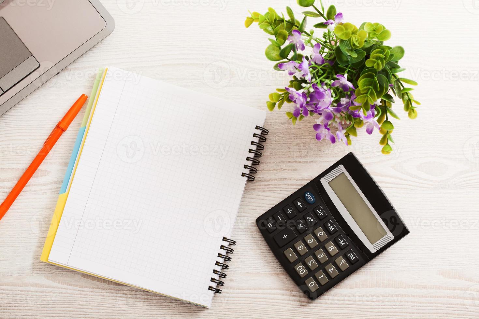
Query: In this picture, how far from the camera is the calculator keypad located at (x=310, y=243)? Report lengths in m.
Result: 0.443 m.
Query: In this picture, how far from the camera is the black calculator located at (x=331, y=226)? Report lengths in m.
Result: 0.443 m.
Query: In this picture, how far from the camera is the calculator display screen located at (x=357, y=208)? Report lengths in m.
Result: 0.442 m.
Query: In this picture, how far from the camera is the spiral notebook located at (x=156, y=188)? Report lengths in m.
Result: 0.451 m.
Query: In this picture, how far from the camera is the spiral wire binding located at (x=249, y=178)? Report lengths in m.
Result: 0.453 m.
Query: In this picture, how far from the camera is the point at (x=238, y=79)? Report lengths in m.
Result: 0.467 m.
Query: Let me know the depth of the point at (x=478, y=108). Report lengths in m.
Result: 0.467 m.
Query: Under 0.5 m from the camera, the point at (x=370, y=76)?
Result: Yes.
